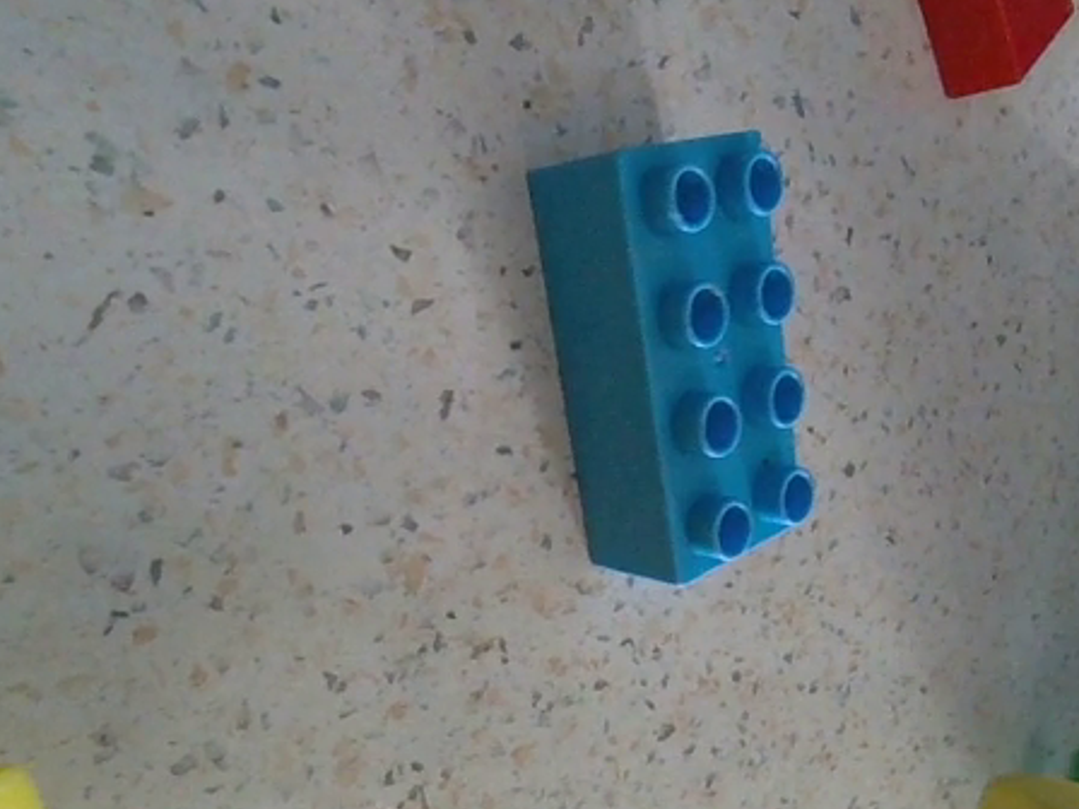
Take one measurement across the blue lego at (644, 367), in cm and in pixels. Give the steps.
True size ≈ 3.7 cm
Opposite edges: (561, 381), (787, 345)
Size in pixels = √((787 - 561)² + (381 - 345)²) = 229 px
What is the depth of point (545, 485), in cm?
14.7
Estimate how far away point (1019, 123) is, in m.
0.23
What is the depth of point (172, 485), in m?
0.11
